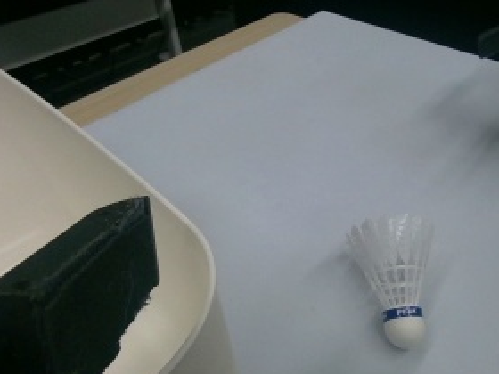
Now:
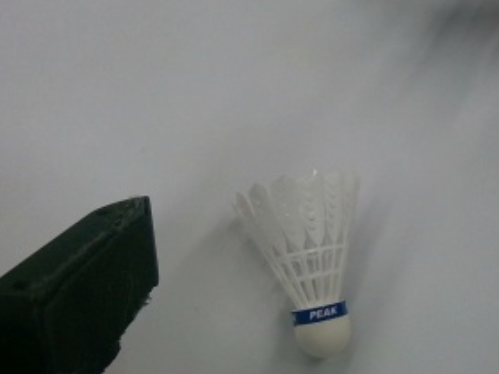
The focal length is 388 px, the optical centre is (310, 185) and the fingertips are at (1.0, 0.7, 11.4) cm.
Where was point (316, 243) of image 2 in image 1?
[403, 261]
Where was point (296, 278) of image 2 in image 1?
[389, 285]
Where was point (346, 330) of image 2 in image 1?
[422, 327]
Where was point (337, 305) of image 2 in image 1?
[417, 308]
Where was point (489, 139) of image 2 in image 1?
out of view
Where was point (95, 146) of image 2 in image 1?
[250, 200]
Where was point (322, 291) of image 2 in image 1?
[406, 297]
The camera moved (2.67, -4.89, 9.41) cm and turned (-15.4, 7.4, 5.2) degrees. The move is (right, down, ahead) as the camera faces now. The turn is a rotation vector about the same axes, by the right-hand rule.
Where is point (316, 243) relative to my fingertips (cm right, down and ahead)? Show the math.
In image 1: (403, 261)
Lens distortion: small
With the camera's turn undone = (403, 261) rotated by (15.4, -7.4, -5.2) degrees = (352, 149)
Shift in y = 149 - 243 = -94 px
Pixels from centre = 149 - 185 = -36 px
Depth = (focal length * move down - pixels from centre * move ahead) / shift = (388 * (-4.89) - (-36) * 9.41) / (-94) = (-1897.32 - (-338.76)) / (-94) = -1558.56 / (-94) = 16.6 cm
Right of the camera = (x - centre x) * depth / focal length = (316 - 310) * 16.6 / 388 = 0.3 cm
Down from the camera = (y - centre y) * depth / focal length = (243 - 185) * 16.6 / 388 = 2.5 cm
Offset = (right, down, depth) - fingertips = (0.3, 2.5, 16.6) - (1.0, 0.7, 11.4) = (-0.7, 1.8, 5.2) cm
Between the fingers? no
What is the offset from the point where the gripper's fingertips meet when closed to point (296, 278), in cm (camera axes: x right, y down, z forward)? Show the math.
In image 1: (389, 285)
Lens distortion: small
With the camera's turn undone = (389, 285) rotated by (15.4, -7.4, -5.2) degrees = (340, 173)
Shift in y = 173 - 278 = -105 px
Pixels from centre = 173 - 185 = -12 px
Depth = (focal length * move down - pixels from centre * move ahead) / shift = (388 * (-4.89) - (-12) * 9.41) / (-105) = (-1897.32 - (-112.92)) / (-105) = -1784.4 / (-105) = 17.0 cm
Right of the camera = (x - centre x) * depth / focal length = (296 - 310) * 17.0 / 388 = -0.6 cm
Down from the camera = (y - centre y) * depth / focal length = (278 - 185) * 17.0 / 388 = 4.1 cm
Offset = (right, down, depth) - fingertips = (-0.6, 4.1, 17.0) - (1.0, 0.7, 11.4) = (-1.6, 3.4, 5.6) cm
Between the fingers? no
